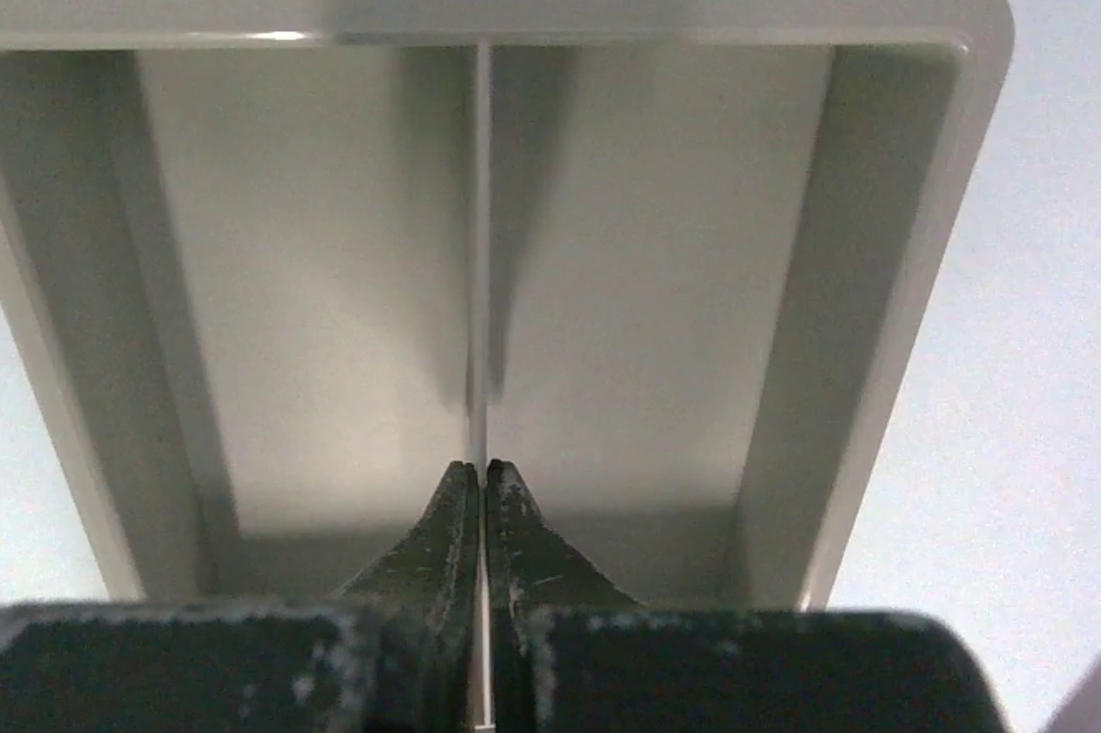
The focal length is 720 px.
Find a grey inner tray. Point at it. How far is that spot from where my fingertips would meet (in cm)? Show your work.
Where the fingertips would meet: pixel (484, 475), depth: about 14.9 cm
Grey inner tray: pixel (234, 199), depth: about 13.3 cm
Forward = object depth - fingertip depth = 13.3 - 14.9 = -1.6 cm
Right of the fingertips: about -4.7 cm
Down from the fingertips: about -5.3 cm
Total distance = sqrt(forward^2 + right^2 + down^2) = sqrt((-1.6)^2 + (-4.7)^2 + (-5.3)^2) = 7.3 cm
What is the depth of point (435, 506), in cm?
11.5
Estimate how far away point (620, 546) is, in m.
0.180
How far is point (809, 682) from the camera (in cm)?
3.2
